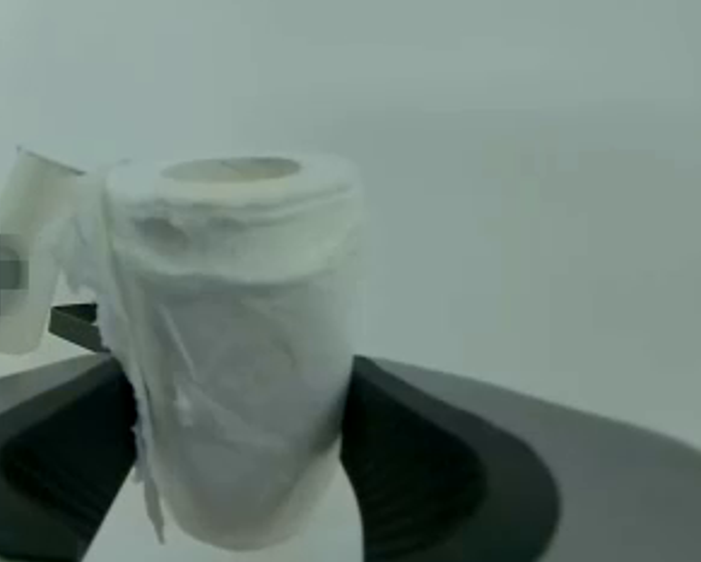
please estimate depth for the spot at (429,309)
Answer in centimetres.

~28.8 cm

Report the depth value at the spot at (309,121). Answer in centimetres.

~28.1 cm

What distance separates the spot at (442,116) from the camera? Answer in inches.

~10.6 in

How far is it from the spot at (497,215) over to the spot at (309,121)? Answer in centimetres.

~16.4 cm

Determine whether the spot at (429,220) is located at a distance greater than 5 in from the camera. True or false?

true

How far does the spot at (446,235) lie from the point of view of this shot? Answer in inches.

~11.0 in

